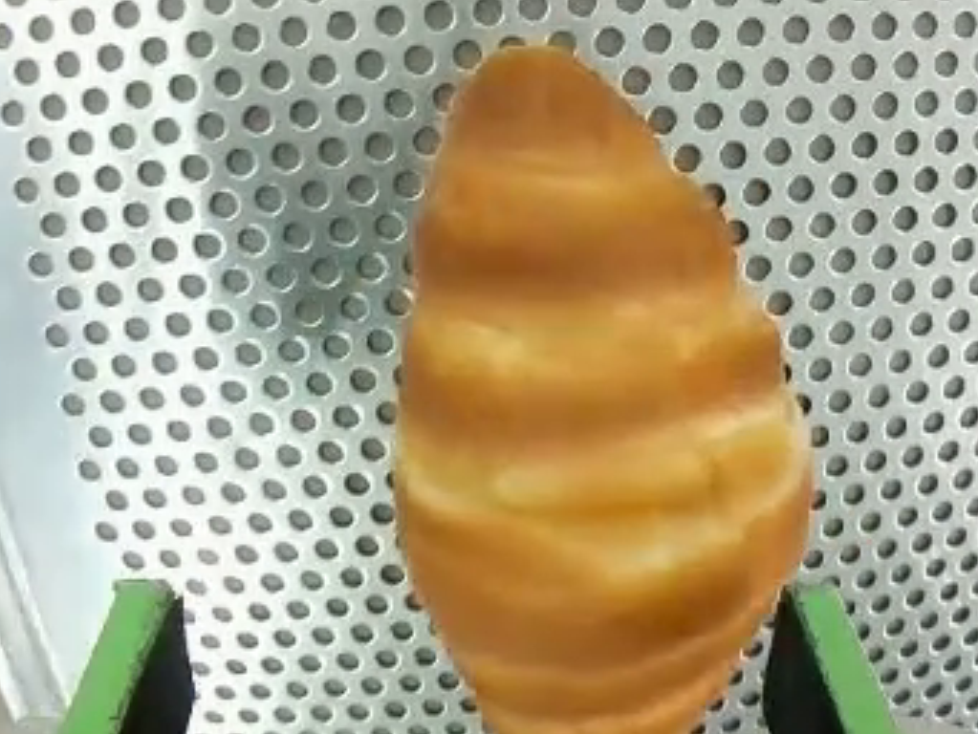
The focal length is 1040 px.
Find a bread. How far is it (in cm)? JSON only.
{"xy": [600, 480], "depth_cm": 14.4}
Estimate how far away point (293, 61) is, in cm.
16.8
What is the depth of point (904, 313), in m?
0.184
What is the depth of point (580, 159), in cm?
14.5
